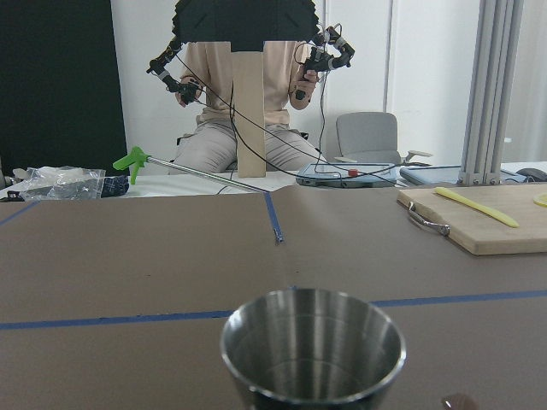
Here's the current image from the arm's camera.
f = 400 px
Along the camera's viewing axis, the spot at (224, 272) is 41.7cm out.
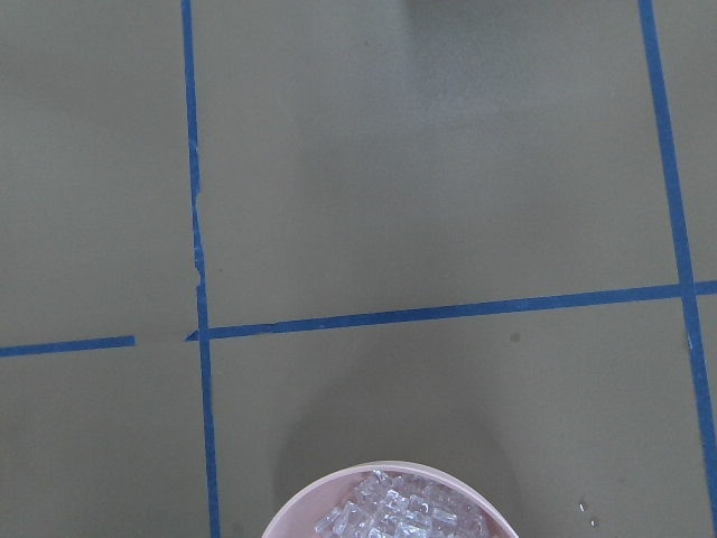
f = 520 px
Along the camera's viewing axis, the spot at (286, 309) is 46.4cm out.
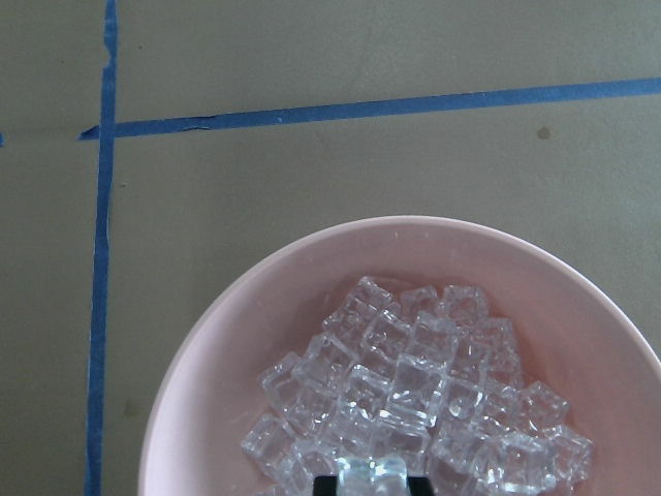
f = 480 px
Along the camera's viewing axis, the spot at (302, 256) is 19.6cm out.
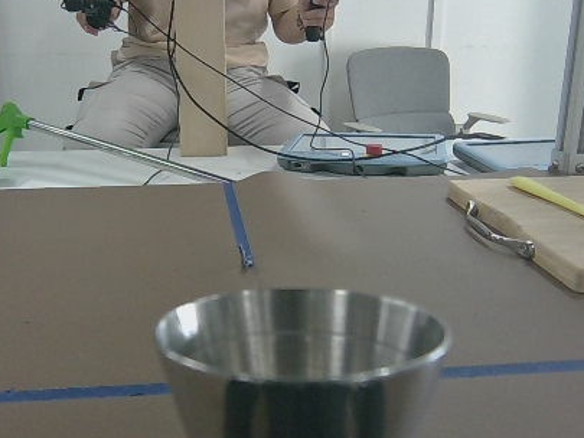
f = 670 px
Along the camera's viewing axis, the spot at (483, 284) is 47.4cm out.
